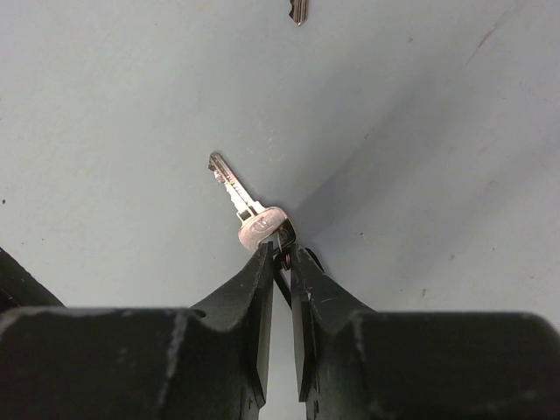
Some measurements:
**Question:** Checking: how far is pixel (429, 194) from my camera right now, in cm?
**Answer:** 14.8

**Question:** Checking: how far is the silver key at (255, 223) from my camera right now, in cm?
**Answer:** 15.5

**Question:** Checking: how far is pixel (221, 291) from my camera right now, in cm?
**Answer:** 9.2

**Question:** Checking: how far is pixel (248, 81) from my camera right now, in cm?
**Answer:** 14.4

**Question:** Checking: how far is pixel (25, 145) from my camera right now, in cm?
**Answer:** 15.8

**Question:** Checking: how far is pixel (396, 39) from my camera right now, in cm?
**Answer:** 13.7

